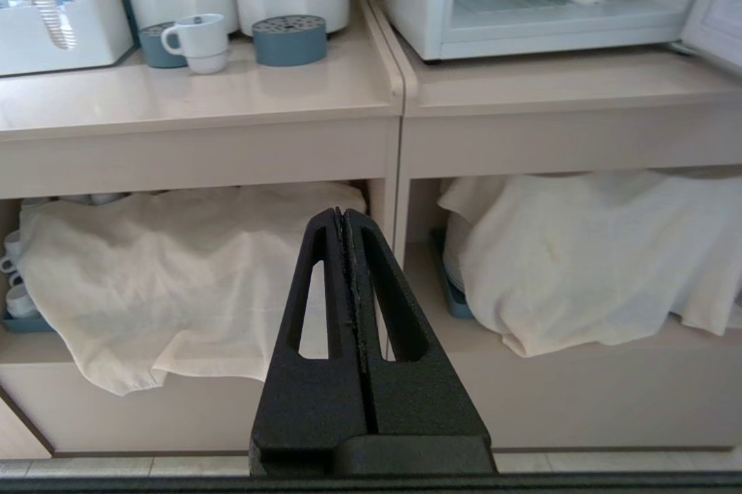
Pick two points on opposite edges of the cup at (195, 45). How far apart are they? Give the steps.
Physical size ~ 9.3 cm
Endpoints: (167, 51), (227, 39)
Apparent size = sqrt((227 - 167)**2 + (51 - 39)**2) = 61 px
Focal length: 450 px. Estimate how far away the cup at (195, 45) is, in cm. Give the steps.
Depth = focal length * physical size / apparent size = 450 * 9.3 / 61 = 68.6 cm
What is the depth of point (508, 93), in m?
0.55
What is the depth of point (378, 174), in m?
0.60
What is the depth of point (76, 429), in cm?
103.1
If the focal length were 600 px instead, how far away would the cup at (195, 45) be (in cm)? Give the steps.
Depth = focal length * physical size / apparent size = 600 * 9.3 / 61 = 91.5 cm
